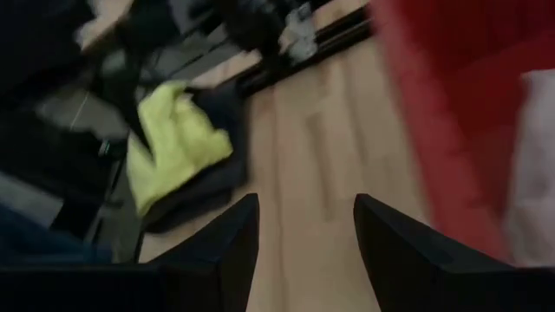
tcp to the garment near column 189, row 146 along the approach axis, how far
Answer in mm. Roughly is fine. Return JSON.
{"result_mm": 386}
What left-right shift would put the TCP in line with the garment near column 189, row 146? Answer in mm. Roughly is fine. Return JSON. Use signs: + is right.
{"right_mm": -173}
